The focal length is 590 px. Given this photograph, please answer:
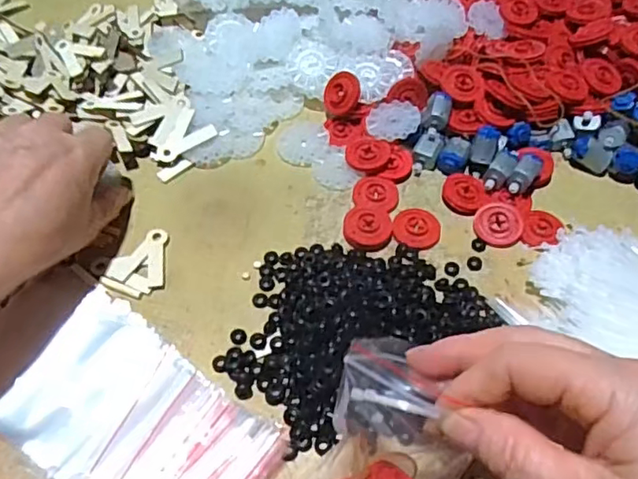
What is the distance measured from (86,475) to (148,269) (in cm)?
12.7

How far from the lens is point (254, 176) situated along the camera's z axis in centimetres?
43.2

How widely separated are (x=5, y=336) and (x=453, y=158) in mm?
315

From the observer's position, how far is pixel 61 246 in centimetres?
33.0

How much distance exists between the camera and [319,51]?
0.47m

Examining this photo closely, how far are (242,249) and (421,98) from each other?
0.590 ft

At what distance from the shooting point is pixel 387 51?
46.2 cm

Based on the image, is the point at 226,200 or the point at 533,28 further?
the point at 533,28

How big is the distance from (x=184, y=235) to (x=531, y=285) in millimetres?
230

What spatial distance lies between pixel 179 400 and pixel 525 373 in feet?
0.64

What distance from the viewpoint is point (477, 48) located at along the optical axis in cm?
47.0

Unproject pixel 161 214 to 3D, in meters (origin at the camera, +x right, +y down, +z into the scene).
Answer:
(-0.110, -0.017, 0.407)

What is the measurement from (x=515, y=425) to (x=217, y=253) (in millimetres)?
232

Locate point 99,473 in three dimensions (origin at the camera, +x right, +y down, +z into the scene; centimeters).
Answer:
(-11.3, 12.1, 30.4)

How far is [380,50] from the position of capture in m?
0.46

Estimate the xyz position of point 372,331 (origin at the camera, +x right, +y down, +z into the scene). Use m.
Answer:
(0.030, 0.051, 0.328)

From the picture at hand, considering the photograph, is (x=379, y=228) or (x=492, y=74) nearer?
(x=379, y=228)

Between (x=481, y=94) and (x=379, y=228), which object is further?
(x=481, y=94)

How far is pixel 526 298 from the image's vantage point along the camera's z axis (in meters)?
0.37

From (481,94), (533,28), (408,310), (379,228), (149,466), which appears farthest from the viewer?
(533,28)

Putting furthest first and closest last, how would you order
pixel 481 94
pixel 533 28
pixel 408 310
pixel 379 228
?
pixel 533 28 → pixel 481 94 → pixel 379 228 → pixel 408 310

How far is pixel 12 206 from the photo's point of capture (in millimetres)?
308

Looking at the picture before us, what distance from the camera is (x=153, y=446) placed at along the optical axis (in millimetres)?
309
